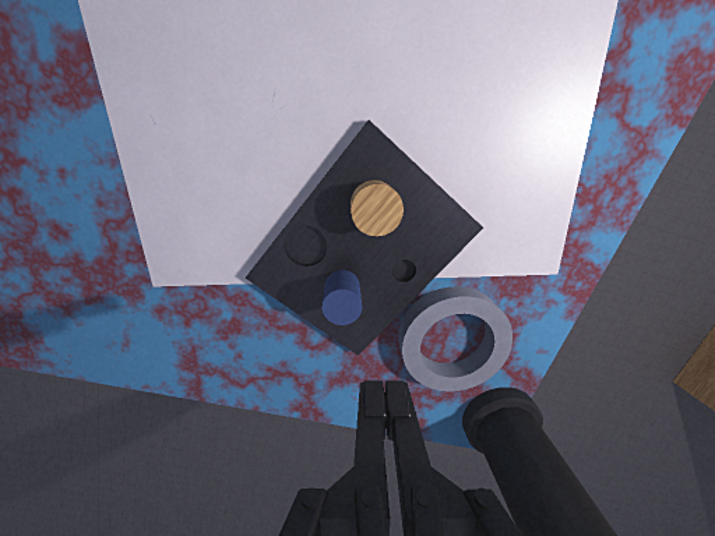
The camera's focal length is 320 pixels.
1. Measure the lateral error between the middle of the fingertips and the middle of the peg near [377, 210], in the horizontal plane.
4.5 cm
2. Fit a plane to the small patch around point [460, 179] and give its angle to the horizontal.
0°
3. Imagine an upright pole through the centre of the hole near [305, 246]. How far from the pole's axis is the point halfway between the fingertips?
5.0 cm
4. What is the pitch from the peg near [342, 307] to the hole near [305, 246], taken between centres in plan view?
5.2 cm
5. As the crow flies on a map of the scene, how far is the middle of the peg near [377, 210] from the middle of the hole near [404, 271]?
7.0 cm
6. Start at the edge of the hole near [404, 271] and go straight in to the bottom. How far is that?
0.9 cm
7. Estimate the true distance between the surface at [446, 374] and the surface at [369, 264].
14.9 cm
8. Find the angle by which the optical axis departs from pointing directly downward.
21°
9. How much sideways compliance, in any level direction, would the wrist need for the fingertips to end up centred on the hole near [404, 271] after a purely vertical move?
4.7 cm
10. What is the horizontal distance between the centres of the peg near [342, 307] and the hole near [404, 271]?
6.1 cm
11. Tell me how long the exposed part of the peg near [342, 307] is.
4.4 cm
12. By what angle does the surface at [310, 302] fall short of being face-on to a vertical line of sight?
0°
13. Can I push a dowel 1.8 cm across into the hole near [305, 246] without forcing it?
yes
